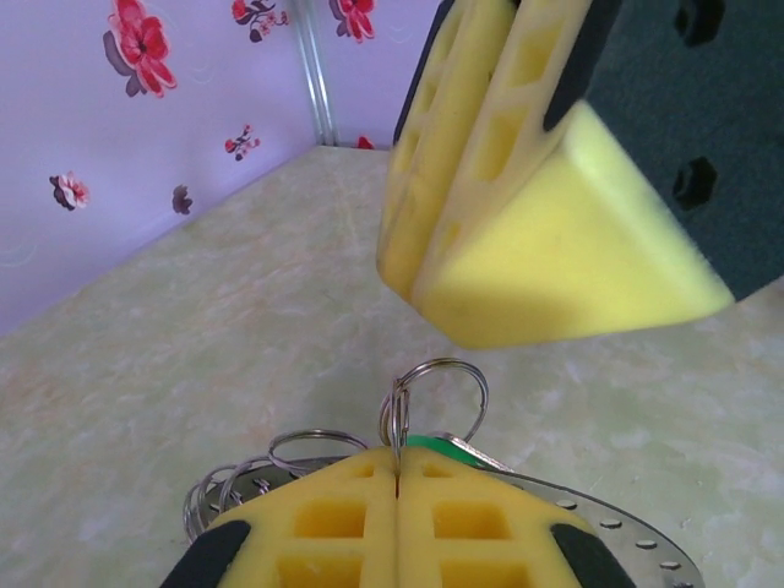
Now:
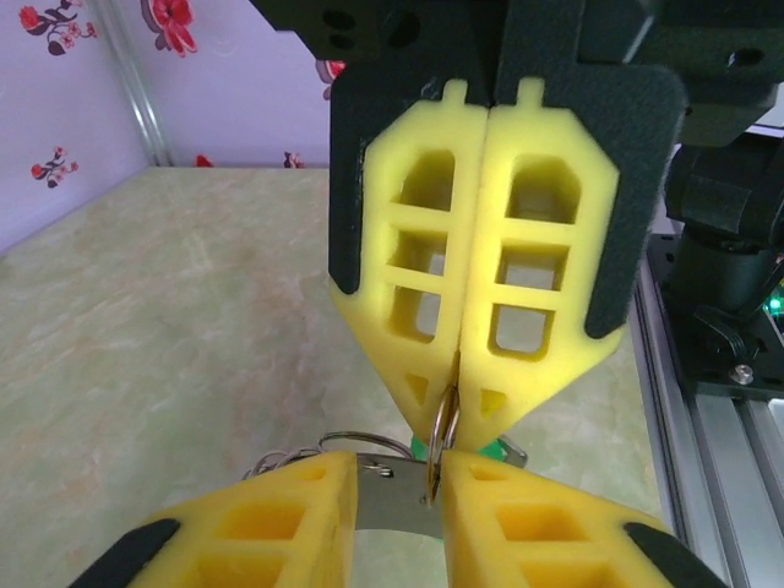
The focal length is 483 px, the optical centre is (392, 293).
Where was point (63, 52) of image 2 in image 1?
[260, 39]
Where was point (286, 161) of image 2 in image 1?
hidden
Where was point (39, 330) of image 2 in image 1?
[226, 288]
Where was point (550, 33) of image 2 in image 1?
out of view
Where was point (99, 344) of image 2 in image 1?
[274, 308]
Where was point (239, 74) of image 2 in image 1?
[410, 60]
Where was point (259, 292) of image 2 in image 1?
hidden
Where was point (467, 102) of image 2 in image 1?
moved
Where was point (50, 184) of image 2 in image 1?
[237, 157]
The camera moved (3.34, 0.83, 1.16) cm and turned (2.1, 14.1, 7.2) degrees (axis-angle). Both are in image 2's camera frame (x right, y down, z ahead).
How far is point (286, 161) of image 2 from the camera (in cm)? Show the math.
Same point in image 1: hidden, so can't triangulate
Estimated depth ≈ 79.1 cm
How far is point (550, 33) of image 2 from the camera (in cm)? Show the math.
Same point in image 1: out of view, so can't triangulate
Estimated depth ≈ 6.6 cm
